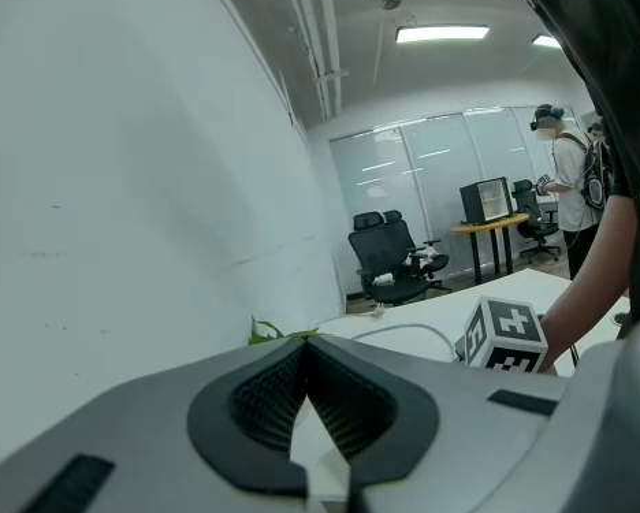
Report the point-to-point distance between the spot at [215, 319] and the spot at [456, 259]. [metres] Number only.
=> 3.35
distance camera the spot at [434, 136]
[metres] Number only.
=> 2.55
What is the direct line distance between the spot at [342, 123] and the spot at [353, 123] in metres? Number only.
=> 0.16
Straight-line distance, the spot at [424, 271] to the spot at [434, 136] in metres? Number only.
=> 1.98
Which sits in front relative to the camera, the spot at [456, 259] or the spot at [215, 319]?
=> spot at [215, 319]
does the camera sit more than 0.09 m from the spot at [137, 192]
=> yep
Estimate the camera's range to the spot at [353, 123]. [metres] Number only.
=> 2.62
